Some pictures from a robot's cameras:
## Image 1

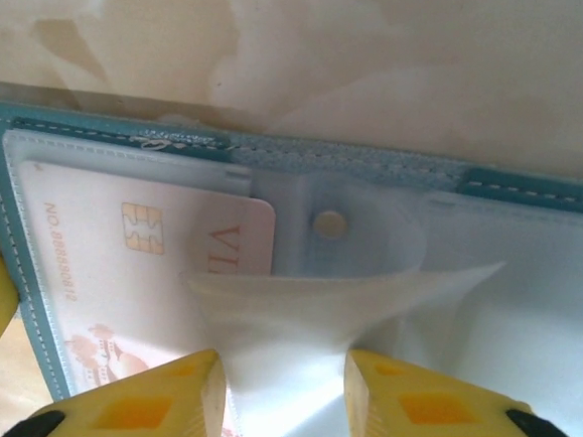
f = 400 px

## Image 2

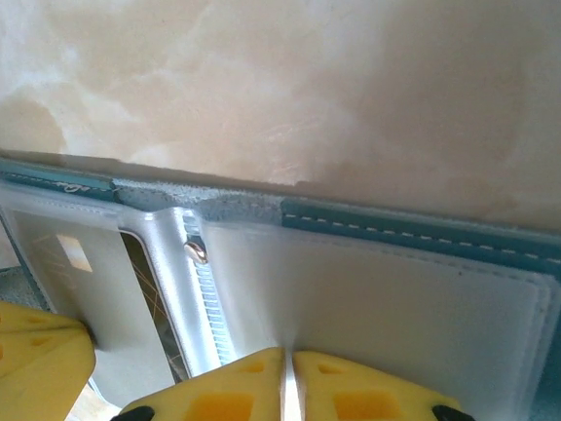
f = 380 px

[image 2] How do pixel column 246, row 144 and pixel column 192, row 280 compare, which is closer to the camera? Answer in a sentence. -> Between pixel column 246, row 144 and pixel column 192, row 280, the one closer to the camera is pixel column 246, row 144.
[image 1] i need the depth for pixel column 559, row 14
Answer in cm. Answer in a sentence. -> Measured from the camera, pixel column 559, row 14 is 6.0 centimetres away.
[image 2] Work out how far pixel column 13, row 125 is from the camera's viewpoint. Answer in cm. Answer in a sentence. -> Pixel column 13, row 125 lies at roughly 10.2 centimetres from the camera.
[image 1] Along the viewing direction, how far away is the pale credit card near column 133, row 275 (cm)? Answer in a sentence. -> Seen from the camera, the pale credit card near column 133, row 275 lies at a depth of 9.1 centimetres.
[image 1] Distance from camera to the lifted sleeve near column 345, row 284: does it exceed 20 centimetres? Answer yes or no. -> No.
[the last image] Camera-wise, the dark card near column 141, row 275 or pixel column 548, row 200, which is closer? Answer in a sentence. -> In the depth comparison of the dark card near column 141, row 275 and pixel column 548, row 200, the closer one is pixel column 548, row 200.
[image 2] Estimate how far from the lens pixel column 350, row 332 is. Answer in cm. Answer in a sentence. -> The distance between the lens and pixel column 350, row 332 is 7.9 centimetres.
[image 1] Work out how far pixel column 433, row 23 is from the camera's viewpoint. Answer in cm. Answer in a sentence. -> The camera sees pixel column 433, row 23 at a depth of 6.3 centimetres.
